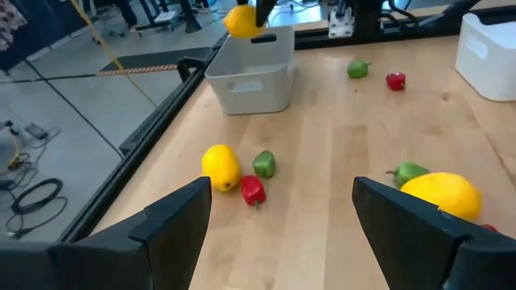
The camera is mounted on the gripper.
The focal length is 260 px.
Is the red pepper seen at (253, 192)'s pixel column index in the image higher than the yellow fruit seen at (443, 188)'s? No.
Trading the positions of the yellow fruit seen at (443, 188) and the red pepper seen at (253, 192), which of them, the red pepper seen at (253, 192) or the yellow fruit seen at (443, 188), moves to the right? The red pepper.
